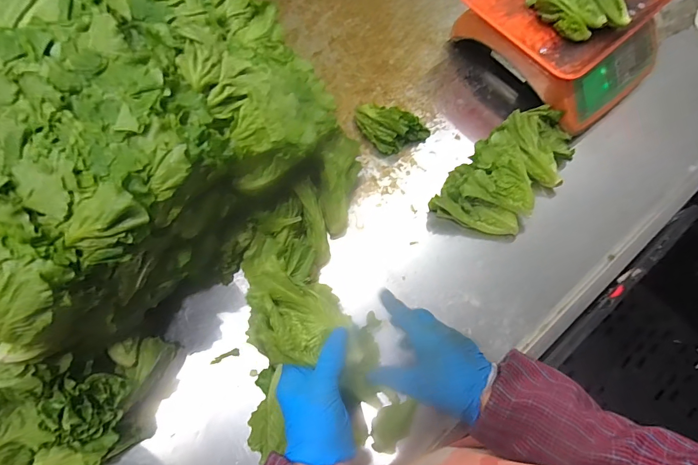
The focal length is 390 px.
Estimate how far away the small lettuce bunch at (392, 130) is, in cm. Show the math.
Edges: (357, 129), (429, 129)
Real size ≈ 11.6 cm
Apparent size = 429 − 357 = 72 px
Distance = focal length × real size ÷ apparent size = 390 × 11.6 ÷ 72 = 62.8 cm
